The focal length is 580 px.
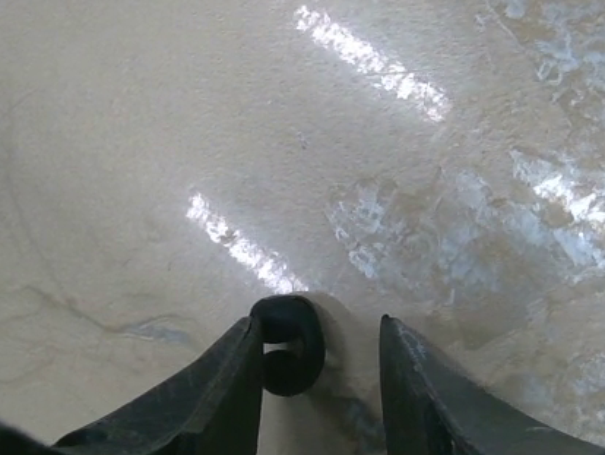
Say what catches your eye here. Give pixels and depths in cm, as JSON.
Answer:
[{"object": "small dark hook-shaped earbud", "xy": [284, 338], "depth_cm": 15.4}, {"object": "beige mottled tabletop", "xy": [506, 120], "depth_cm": 14.3}]

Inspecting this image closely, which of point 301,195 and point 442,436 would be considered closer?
point 442,436

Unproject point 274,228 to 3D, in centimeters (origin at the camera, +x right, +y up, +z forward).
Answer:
(-0.8, -0.1, 16.3)

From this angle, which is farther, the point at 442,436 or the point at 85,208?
the point at 85,208

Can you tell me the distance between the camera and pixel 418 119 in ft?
0.494

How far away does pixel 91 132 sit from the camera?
187 mm

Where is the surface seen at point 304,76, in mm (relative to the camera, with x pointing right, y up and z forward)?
(1, 42, 162)

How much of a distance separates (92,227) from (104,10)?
6.8cm

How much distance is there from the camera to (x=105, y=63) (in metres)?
0.186

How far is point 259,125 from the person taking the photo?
0.546ft

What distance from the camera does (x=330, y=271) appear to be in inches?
6.17

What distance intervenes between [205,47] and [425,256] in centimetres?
8.9

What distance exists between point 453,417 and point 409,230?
0.248 feet

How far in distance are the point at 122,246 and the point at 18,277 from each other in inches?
1.69

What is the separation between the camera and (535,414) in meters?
0.136

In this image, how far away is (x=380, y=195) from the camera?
15.3cm

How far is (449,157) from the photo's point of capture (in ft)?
0.483
